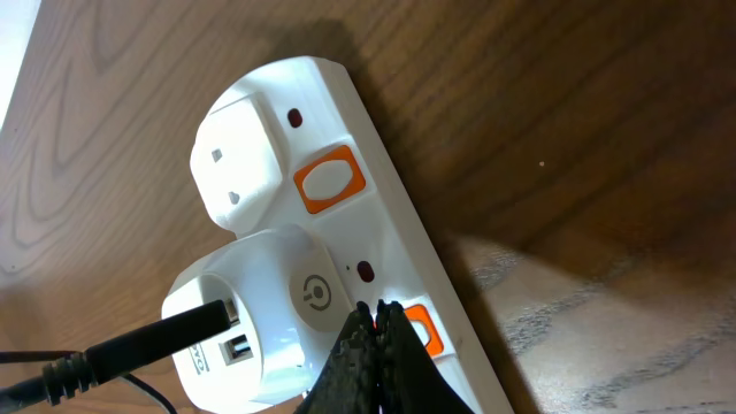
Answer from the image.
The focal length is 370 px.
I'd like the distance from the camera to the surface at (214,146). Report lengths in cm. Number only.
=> 14.0
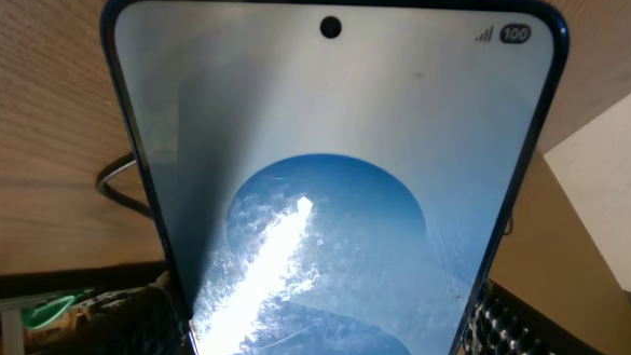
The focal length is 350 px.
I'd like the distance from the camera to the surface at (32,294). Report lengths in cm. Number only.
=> 37.5
